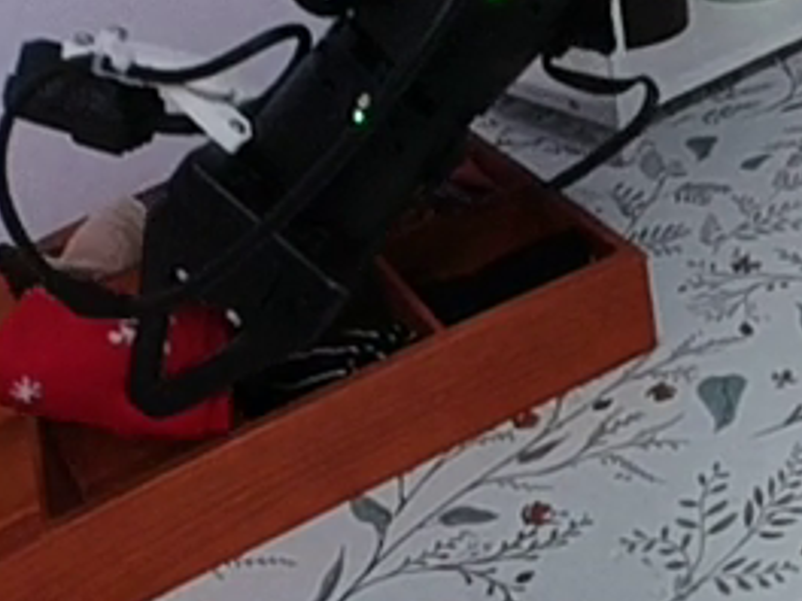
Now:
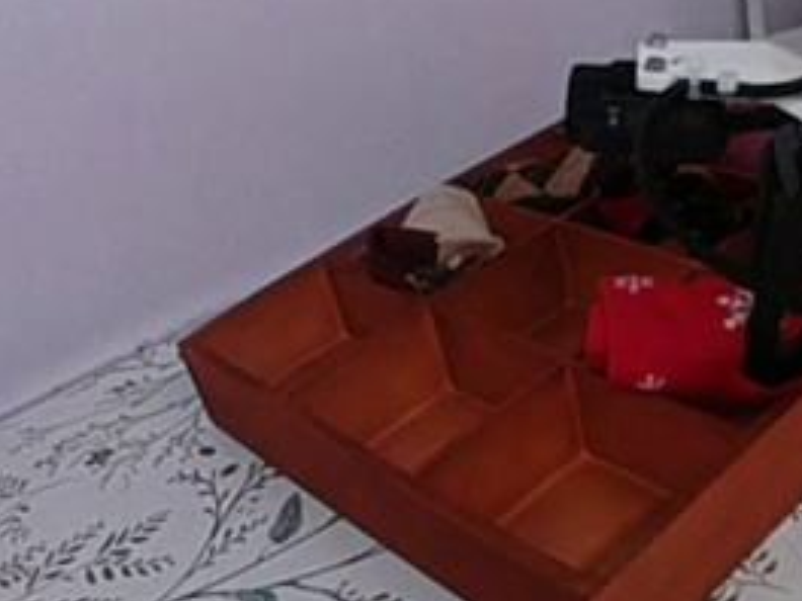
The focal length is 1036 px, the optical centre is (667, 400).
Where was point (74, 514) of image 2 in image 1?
out of view
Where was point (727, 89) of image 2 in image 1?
moved
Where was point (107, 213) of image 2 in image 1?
out of view
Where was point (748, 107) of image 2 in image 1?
moved
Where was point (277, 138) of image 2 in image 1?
out of view
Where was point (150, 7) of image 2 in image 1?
out of view
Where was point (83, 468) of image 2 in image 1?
out of view
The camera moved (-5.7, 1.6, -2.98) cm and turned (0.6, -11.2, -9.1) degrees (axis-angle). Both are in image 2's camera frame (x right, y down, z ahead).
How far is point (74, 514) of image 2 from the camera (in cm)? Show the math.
Match in image 1: out of view, so can't triangulate
Estimated depth ≈ 43.5 cm
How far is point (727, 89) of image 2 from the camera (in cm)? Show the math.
Match in image 1: it moved, so can't triangulate
Estimated depth ≈ 31.5 cm
